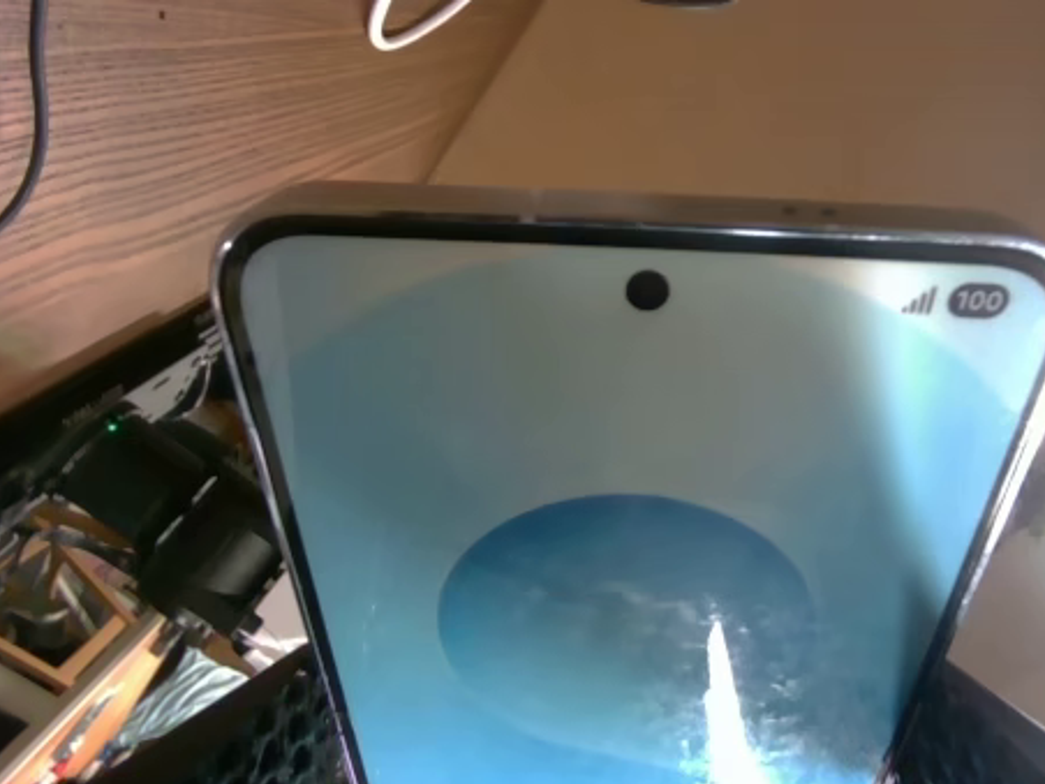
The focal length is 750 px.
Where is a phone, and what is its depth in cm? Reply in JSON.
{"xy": [650, 419], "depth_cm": 6.9}
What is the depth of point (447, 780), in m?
0.096
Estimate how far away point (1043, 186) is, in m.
0.764
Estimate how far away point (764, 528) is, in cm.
7.5
